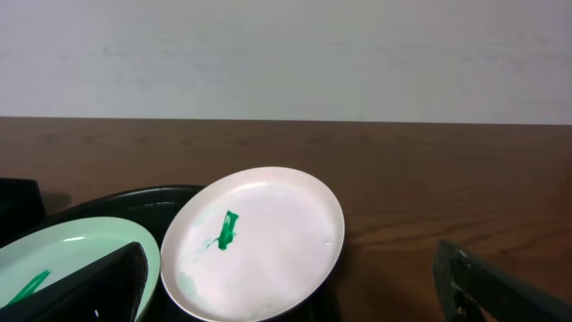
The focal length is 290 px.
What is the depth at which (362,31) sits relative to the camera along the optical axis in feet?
1.64

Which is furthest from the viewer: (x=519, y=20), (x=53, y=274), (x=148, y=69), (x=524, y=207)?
(x=148, y=69)

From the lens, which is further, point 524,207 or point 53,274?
point 524,207

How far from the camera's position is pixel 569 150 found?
466 millimetres

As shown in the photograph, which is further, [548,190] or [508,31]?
[508,31]

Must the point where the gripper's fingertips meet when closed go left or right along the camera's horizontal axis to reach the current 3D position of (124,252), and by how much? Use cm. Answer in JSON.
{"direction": "left", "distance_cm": 4.6}

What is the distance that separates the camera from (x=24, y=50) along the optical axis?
58.3 centimetres

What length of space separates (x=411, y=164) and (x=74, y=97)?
69.0cm

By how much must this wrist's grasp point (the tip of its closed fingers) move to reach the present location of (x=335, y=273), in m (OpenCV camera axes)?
(0.051, 0.076, 0.187)

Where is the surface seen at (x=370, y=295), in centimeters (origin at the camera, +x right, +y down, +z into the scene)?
(7.9, 12.2, 26.0)

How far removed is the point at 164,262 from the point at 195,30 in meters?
0.42

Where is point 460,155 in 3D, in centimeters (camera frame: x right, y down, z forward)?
(28.6, -0.8, 46.4)

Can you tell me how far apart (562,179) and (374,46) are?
340mm

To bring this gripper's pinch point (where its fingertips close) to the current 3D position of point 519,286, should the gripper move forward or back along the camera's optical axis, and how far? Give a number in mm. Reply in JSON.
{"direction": "back", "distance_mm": 31}

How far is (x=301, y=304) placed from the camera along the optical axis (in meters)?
0.21

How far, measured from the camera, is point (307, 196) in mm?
318

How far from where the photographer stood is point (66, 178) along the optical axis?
17.13 inches

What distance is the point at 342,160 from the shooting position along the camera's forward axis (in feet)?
1.51

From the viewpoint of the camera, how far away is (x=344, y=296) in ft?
0.85

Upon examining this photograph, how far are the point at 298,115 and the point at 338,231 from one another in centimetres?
36.0

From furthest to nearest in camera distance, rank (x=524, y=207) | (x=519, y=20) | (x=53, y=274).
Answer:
(x=519, y=20) > (x=524, y=207) > (x=53, y=274)

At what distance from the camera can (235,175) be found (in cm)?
35.0

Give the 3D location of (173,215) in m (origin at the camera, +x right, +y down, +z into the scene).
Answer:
(-0.133, 0.067, 0.352)

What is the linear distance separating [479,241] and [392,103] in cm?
31.5

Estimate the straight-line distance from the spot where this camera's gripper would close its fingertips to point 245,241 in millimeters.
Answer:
209

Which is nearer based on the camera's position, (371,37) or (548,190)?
(548,190)

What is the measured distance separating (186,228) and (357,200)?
21.0 centimetres
